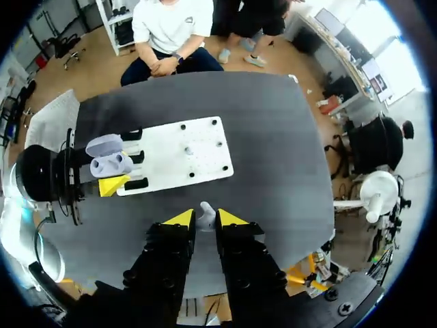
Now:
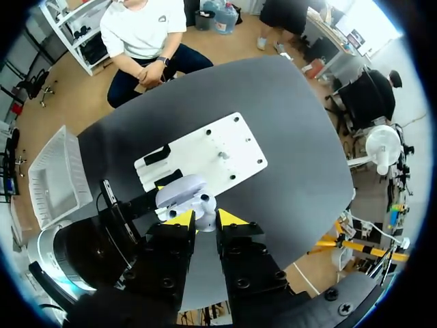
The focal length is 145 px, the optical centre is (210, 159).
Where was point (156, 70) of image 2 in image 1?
[168, 65]
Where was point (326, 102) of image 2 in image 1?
[332, 140]
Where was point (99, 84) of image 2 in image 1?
[120, 65]
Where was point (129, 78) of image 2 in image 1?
[144, 67]
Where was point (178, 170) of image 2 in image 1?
[142, 151]
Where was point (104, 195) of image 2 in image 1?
[68, 141]
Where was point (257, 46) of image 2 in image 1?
[278, 68]
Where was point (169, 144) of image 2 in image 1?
[145, 129]
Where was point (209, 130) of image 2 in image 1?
[183, 125]
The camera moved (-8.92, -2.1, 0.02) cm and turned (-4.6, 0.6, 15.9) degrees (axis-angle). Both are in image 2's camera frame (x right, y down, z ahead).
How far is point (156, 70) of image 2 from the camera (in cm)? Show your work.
Same point in image 1: (168, 65)
Lens distortion: too large to triangulate
Depth by eye ≈ 54.8 cm
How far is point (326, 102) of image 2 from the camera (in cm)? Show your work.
Same point in image 1: (332, 140)
Lens distortion: too large to triangulate
Depth by eye ≈ 138.6 cm
